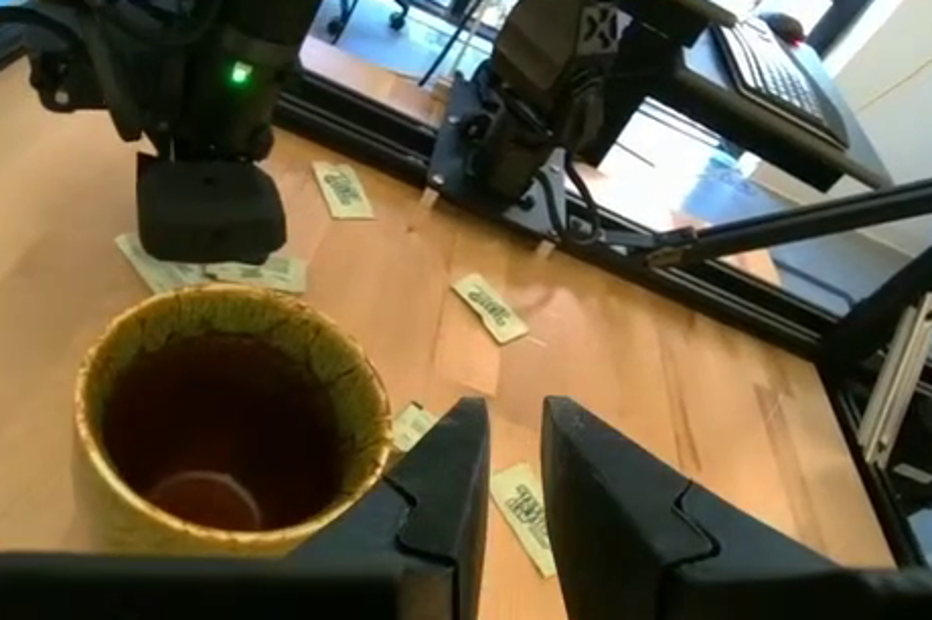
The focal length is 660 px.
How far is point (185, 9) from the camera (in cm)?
27.7
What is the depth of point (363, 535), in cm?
6.1
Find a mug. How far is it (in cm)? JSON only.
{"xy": [231, 450], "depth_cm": 29.4}
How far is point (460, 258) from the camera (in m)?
0.508
